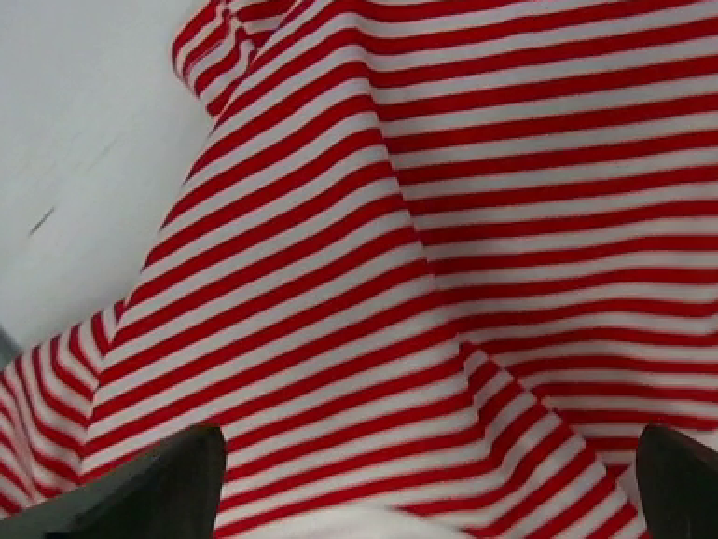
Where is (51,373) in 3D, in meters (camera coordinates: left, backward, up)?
(0.104, -0.257, -0.036)

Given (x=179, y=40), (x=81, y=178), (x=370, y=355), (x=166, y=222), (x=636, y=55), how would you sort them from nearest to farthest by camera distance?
(x=636, y=55)
(x=370, y=355)
(x=166, y=222)
(x=179, y=40)
(x=81, y=178)

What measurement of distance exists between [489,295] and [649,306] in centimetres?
4.7

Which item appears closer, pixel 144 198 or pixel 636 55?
pixel 636 55

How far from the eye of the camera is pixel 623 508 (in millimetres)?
202

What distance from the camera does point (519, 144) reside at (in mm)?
207

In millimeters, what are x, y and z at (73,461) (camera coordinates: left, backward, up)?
(101, -264, -68)

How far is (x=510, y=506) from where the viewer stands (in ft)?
0.69

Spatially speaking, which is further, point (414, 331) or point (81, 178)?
point (81, 178)

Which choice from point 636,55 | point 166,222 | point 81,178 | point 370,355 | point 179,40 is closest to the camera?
point 636,55

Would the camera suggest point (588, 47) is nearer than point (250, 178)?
Yes

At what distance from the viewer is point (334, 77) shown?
21.4 centimetres

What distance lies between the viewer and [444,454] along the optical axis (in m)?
0.21

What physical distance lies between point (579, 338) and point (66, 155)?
19.9 centimetres

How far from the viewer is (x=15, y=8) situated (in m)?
0.30

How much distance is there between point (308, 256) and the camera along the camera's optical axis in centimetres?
21.8

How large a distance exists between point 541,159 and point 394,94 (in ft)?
0.15

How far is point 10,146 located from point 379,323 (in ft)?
0.56

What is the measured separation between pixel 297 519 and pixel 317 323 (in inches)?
2.66

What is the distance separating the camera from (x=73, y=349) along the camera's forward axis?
0.26m

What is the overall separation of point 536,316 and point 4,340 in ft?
0.68

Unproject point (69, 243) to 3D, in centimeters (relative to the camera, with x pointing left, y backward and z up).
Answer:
(10.7, -28.6, 0.9)

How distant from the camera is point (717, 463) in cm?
11.0
